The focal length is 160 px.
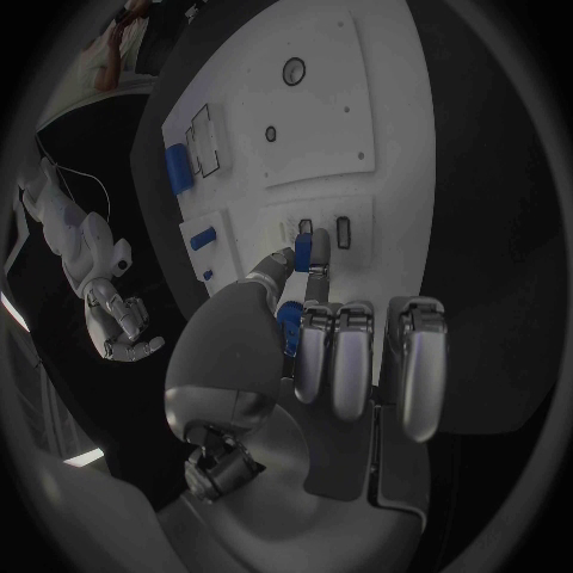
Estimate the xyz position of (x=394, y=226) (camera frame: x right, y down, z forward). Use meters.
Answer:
(0.085, -0.040, 0.111)

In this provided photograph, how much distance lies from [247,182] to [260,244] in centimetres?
6.1

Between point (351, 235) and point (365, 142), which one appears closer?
point (365, 142)

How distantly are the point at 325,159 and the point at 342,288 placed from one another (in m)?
0.10

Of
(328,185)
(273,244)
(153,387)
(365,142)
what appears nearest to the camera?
(365,142)

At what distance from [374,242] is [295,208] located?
75 mm

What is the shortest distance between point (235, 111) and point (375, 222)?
0.552 feet

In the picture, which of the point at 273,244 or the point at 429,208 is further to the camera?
the point at 273,244

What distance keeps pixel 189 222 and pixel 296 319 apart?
0.22 m

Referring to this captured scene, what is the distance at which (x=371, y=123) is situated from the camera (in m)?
0.08

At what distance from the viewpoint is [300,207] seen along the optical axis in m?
0.14

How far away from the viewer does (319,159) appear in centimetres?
11.2

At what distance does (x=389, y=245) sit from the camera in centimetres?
12.0

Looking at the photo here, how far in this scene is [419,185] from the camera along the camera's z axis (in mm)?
88

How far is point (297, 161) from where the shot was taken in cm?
12.1

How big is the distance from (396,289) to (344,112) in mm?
127

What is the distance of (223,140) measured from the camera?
0.14 metres

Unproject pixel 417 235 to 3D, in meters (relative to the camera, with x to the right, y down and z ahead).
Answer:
(0.103, -0.034, 0.104)

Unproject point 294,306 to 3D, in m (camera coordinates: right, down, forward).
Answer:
(0.006, 0.018, 0.202)

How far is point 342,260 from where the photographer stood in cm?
14.2

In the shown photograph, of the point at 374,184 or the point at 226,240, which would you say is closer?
the point at 374,184

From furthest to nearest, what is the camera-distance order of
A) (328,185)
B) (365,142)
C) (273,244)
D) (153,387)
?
(153,387) > (273,244) > (328,185) > (365,142)

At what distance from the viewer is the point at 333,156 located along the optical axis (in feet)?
0.35
